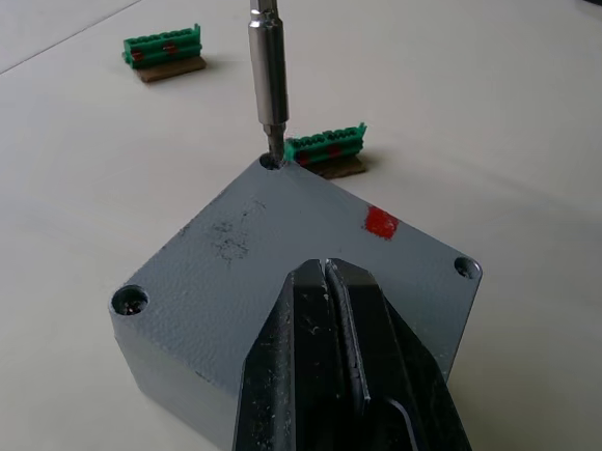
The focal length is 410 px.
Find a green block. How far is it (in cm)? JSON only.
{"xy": [151, 51], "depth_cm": 23.1}
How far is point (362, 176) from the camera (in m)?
0.217
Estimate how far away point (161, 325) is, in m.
0.093
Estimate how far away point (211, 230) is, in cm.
11.2
